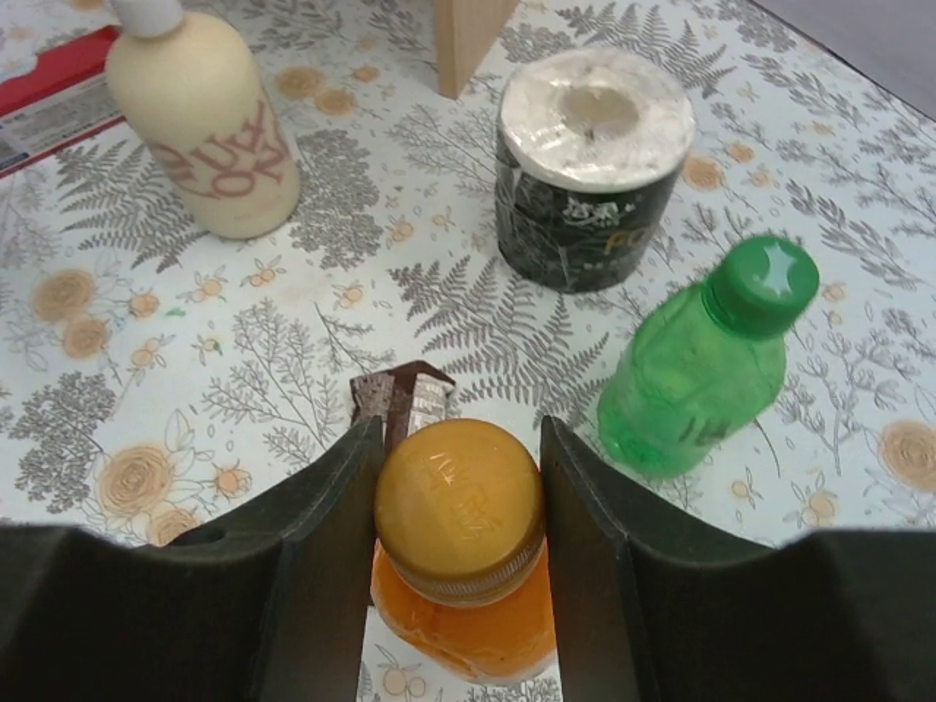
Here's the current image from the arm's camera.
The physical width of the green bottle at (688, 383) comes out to 5.8 cm.
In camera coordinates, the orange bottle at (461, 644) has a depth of 15.8 cm.
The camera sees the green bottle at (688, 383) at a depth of 21.5 cm.
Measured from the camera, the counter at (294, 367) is 34.6 cm away.
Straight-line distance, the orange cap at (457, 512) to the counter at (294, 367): 24.7 cm.
